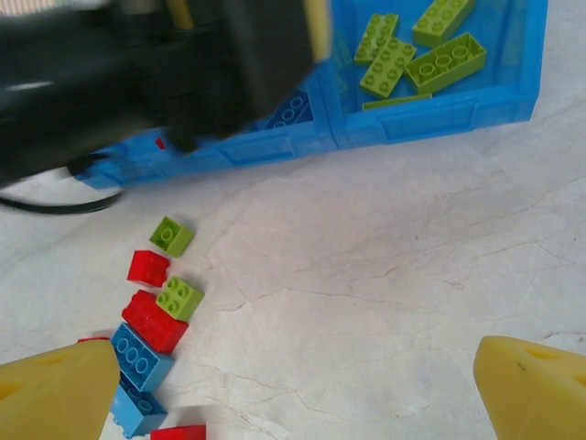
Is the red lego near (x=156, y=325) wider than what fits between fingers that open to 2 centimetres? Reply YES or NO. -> YES.
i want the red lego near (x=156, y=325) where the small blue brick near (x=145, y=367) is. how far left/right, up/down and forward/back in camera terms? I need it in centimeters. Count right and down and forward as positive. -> -1, 4, -1
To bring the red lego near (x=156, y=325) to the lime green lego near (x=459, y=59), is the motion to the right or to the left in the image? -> right
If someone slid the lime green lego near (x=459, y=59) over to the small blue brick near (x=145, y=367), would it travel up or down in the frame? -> down
